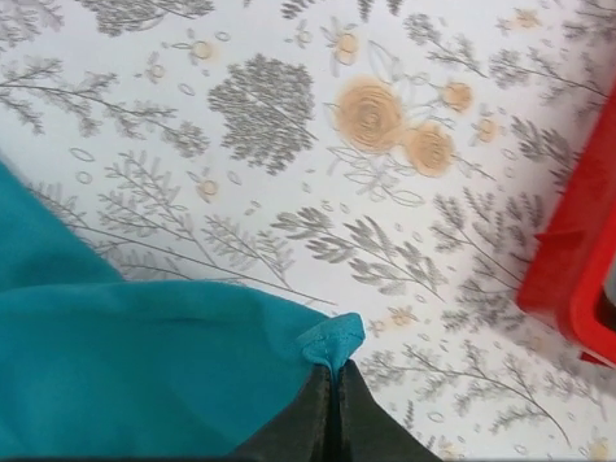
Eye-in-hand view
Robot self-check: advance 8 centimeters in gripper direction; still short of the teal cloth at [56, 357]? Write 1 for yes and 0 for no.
0
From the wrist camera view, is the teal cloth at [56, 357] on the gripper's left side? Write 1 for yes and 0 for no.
1
